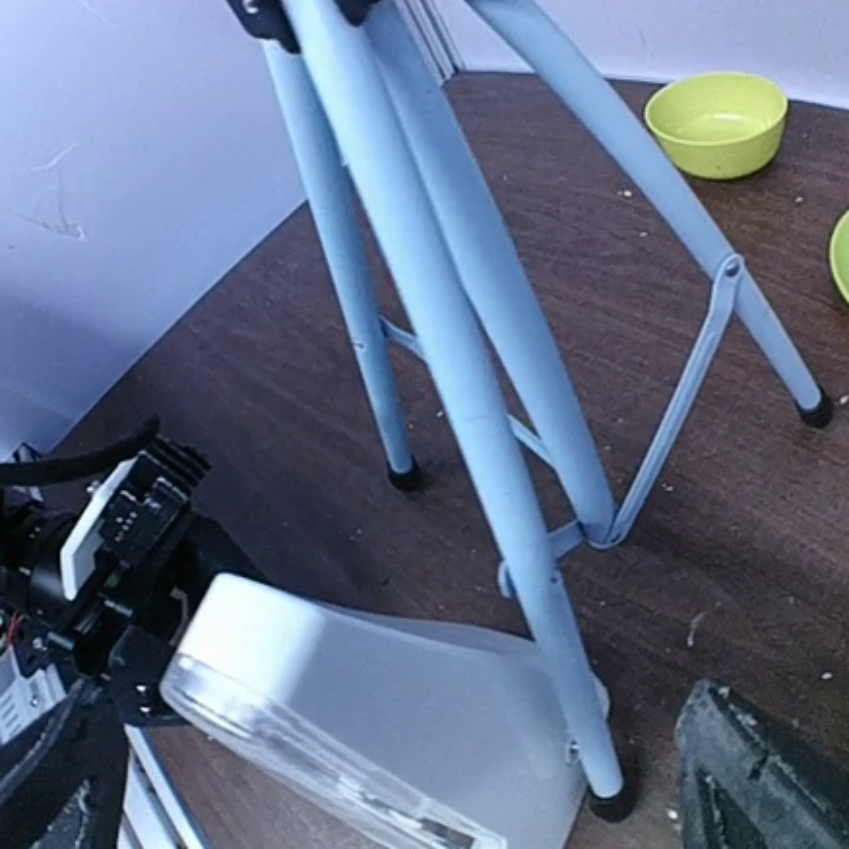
### Please estimate the fingertips' distance from the tripod leg @ (342, 62).
117mm

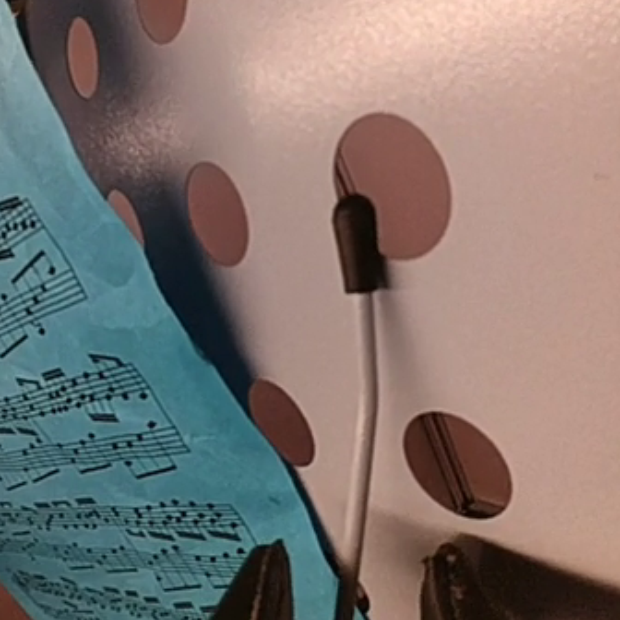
### Please estimate the fingertips' distance from the blue sheet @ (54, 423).
87mm

